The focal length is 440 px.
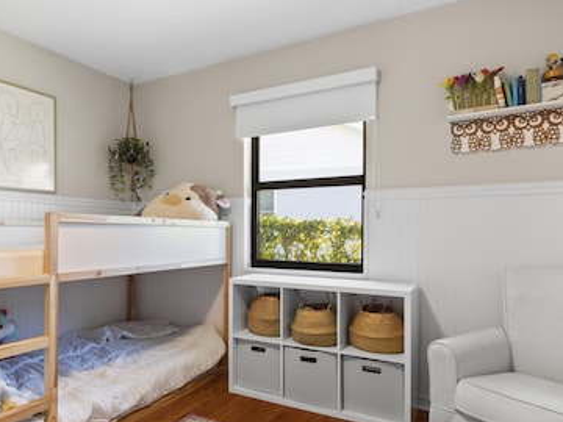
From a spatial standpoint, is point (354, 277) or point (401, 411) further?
point (354, 277)

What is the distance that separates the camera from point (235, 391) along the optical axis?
2.67m

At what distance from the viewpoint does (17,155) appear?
2615mm

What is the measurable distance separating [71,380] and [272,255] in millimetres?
1598

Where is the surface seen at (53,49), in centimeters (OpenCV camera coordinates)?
(-159, -112, 289)

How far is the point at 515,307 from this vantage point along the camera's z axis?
224 centimetres

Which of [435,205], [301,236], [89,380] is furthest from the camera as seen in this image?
[301,236]

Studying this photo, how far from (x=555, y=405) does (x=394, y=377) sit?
0.77 metres

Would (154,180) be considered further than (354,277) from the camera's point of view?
Yes

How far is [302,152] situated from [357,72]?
2.07 feet

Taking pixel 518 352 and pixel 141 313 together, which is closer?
pixel 518 352

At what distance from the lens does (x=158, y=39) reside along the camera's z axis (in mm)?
2858

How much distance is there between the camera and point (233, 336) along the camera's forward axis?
2.70 m

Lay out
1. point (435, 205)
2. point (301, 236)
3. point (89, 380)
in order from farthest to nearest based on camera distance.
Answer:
point (301, 236) > point (435, 205) > point (89, 380)

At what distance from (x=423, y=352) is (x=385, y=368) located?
39 cm

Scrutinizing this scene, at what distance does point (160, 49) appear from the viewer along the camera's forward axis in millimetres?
2999

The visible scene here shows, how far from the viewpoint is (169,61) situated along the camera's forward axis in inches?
127

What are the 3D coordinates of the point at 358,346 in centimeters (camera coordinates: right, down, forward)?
(40, 74, 243)

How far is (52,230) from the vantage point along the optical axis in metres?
1.74

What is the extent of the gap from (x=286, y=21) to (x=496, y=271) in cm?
185

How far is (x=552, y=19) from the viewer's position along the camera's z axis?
2471 millimetres

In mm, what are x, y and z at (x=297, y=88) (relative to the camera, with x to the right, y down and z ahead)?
(83, -800, 2963)

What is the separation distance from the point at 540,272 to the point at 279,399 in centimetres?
150
